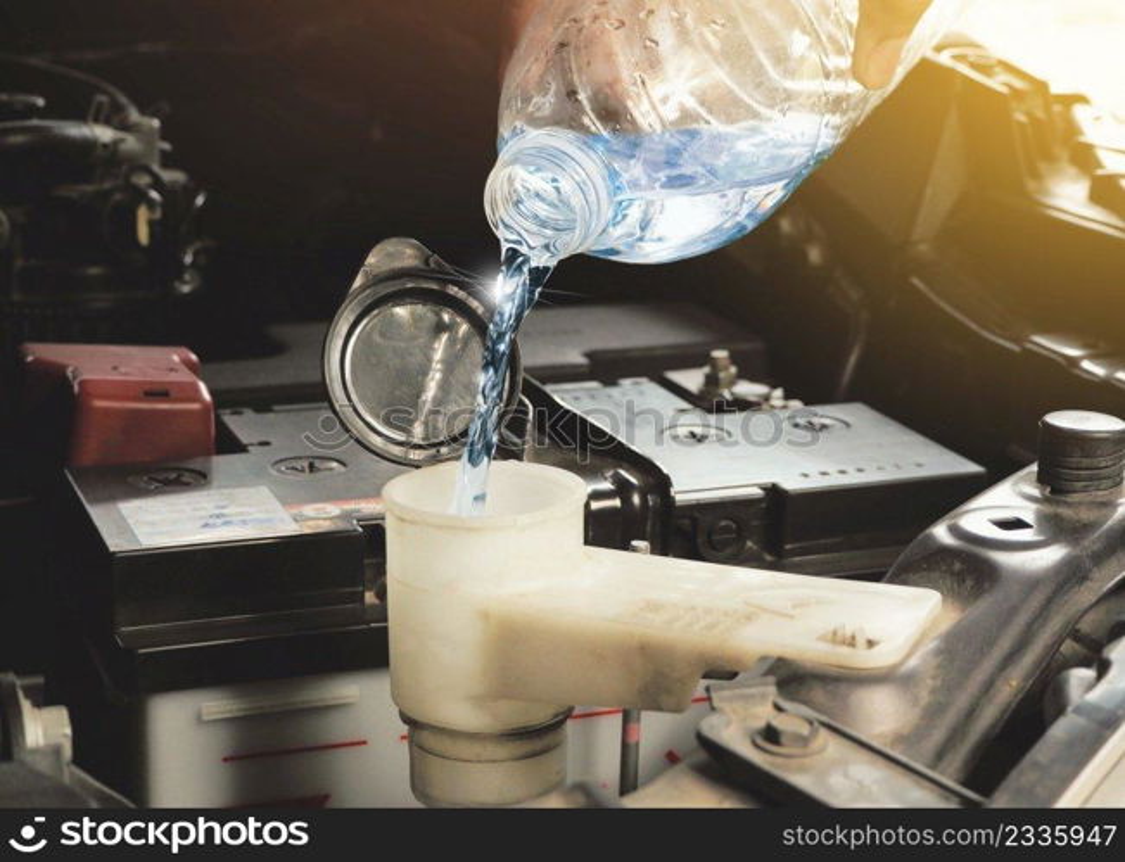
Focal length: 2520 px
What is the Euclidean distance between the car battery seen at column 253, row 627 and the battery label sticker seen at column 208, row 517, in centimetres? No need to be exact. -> 4 centimetres
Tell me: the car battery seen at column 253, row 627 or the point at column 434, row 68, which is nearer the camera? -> the car battery seen at column 253, row 627
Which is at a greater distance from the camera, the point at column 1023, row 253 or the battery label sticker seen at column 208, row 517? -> the point at column 1023, row 253
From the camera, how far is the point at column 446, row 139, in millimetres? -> 993 millimetres
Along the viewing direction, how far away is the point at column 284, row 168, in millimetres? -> 979 millimetres
